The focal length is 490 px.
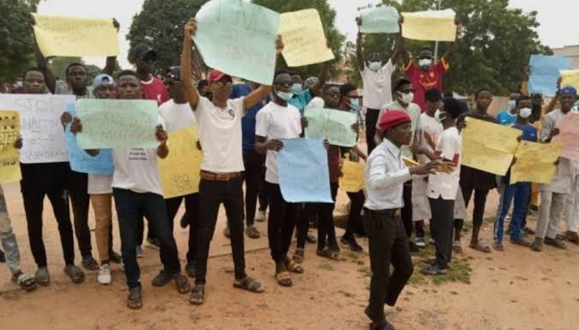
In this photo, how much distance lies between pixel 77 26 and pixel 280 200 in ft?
8.80

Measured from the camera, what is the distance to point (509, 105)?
10039 millimetres

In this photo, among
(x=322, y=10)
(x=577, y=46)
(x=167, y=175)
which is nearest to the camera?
(x=167, y=175)

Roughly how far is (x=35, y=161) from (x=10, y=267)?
3.38 ft

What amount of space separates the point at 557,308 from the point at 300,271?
2.65 m

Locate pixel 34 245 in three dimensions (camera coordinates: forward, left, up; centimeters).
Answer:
(467, 247, -78)

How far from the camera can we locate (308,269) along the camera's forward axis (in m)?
5.55

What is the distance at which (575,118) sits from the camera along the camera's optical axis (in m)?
6.59

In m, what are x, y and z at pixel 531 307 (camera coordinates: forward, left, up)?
(4.94, -2.44, -1.43)

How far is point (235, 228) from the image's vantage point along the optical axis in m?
4.63

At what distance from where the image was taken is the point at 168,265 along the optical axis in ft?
15.6

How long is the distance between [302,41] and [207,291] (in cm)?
316

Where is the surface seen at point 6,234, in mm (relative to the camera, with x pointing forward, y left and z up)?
(4409, 2598, -635)

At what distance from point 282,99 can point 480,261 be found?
342 cm

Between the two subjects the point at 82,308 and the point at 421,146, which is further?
the point at 421,146

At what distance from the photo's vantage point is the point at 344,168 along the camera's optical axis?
6414mm

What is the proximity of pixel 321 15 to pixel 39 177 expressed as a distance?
22.2 metres

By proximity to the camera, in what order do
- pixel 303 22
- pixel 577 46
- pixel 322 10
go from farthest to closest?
pixel 577 46, pixel 322 10, pixel 303 22

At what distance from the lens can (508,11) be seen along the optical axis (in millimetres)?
26894

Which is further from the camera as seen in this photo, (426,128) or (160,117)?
(426,128)

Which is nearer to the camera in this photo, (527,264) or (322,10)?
(527,264)

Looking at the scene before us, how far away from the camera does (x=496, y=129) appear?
633 centimetres

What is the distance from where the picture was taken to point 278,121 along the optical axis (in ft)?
16.5
